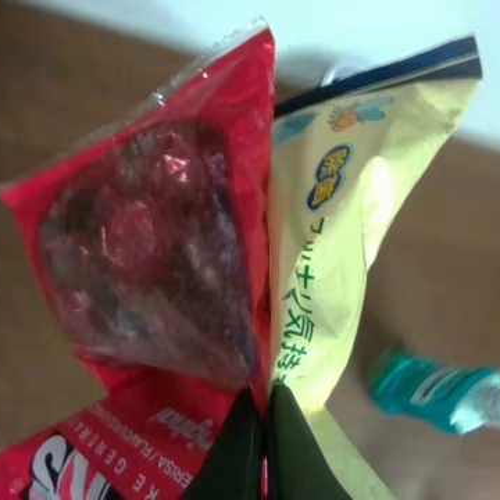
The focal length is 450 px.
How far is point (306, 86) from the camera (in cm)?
54.9
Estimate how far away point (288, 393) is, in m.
0.09
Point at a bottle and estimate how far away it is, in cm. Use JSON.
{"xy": [467, 400], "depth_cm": 37.9}
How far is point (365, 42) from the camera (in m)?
0.46
